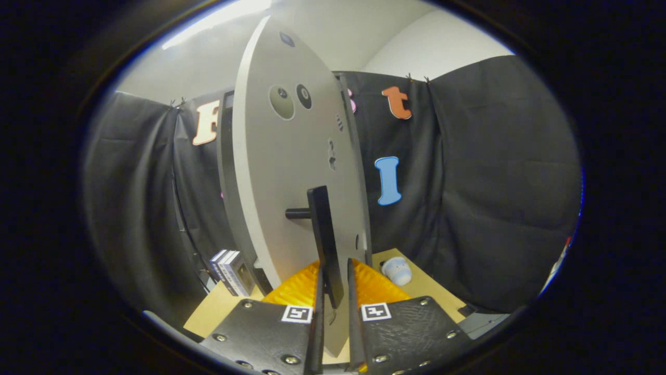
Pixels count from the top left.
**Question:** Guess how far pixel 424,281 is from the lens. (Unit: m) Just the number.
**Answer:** 0.617

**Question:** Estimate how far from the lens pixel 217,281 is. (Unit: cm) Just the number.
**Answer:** 79.3

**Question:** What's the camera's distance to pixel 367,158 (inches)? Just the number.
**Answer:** 36.4

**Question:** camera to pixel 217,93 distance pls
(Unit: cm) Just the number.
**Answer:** 69.6

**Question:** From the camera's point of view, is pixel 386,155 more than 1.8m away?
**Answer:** No

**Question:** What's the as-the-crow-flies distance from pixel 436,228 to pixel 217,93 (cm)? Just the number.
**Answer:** 189.5

